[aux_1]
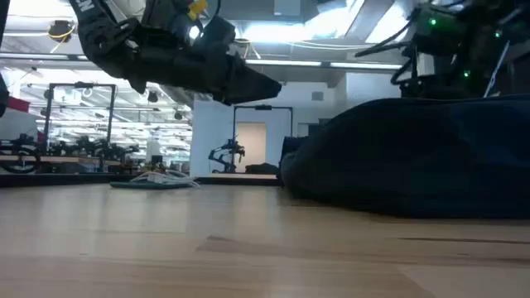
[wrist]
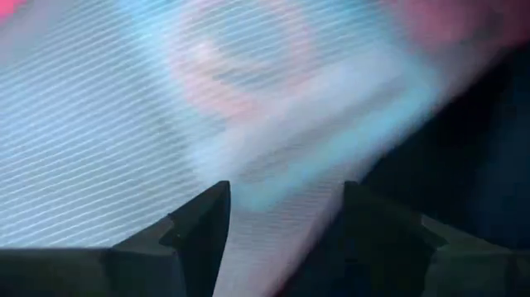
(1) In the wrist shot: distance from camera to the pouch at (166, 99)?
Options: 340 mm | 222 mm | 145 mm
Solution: 145 mm
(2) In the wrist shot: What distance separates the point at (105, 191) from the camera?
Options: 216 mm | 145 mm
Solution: 145 mm
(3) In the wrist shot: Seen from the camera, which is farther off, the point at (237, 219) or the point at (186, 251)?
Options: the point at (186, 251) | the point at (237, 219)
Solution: the point at (237, 219)
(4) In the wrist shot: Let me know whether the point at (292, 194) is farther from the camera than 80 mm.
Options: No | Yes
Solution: Yes
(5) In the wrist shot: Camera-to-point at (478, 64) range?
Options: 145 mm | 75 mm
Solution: 145 mm
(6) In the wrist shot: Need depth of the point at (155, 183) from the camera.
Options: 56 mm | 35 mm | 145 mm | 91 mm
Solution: 145 mm
